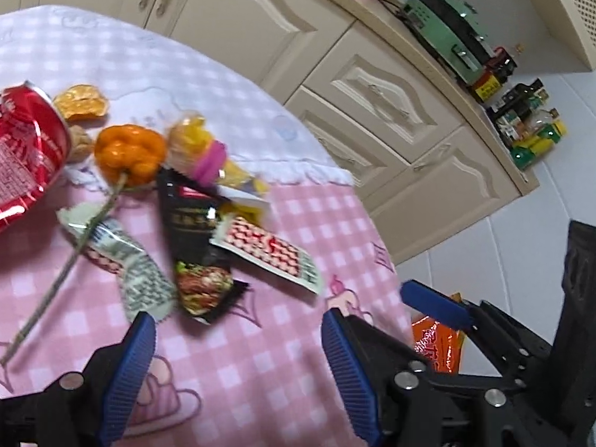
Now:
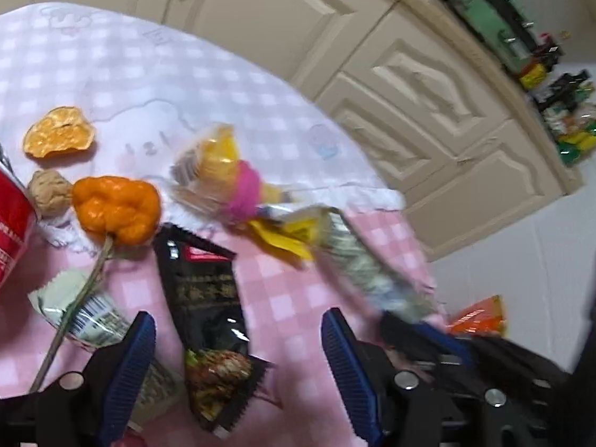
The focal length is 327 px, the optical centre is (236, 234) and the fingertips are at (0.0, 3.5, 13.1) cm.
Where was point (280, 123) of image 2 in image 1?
[250, 112]
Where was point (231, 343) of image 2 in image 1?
[215, 260]
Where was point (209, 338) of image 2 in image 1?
[197, 256]
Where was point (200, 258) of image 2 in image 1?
[191, 195]
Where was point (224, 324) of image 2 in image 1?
[210, 246]
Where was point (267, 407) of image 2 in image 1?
[248, 324]
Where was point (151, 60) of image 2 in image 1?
[147, 58]
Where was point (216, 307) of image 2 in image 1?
[203, 234]
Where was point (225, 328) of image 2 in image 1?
[211, 249]
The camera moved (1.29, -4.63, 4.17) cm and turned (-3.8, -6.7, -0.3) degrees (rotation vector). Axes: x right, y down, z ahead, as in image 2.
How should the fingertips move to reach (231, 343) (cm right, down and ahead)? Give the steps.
In image 1: (215, 260)
Lens distortion: small
With the camera's turn undone = (215, 260) rotated by (3.8, 6.7, 0.3) degrees = (253, 238)
Shift in y = 238 − 343 = -105 px
Pixels from centre = 238 − 234 = 4 px
Depth = (focal length × move down − pixels from centre × move ahead) / shift = (327 × (-4.63) − 4 × 4.17) / (-105) = (-1514.01 − 16.68) / (-105) = -1530.69 / (-105) = 14.6 cm
Right of the camera ≈ -0.2 cm
Down from the camera ≈ 5.1 cm
Offset = (right, down, depth) − fingertips = (-0.2, 5.1, 14.6) − (0.0, 3.5, 13.1) = (-0.2, 1.6, 1.5) cm
Between the fingers? no
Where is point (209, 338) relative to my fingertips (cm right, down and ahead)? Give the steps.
In image 1: (197, 256)
Lens distortion: small
With the camera's turn undone = (197, 256) rotated by (3.8, 6.7, 0.3) degrees = (235, 234)
Shift in y = 234 − 338 = -104 px
Pixels from centre = 234 − 234 = 0 px
Depth = (focal length × move down − pixels from centre × move ahead) / shift = (327 × (-4.63) − 0 × 4.17) / (-104) = (-1514.01 − 0) / (-104) = -1514.01 / (-104) = 14.6 cm
Right of the camera ≈ -1.3 cm
Down from the camera ≈ 4.8 cm
Offset = (right, down, depth) − fingertips = (-1.3, 4.8, 14.6) − (0.0, 3.5, 13.1) = (-1.3, 1.3, 1.5) cm
Between the fingers? maybe
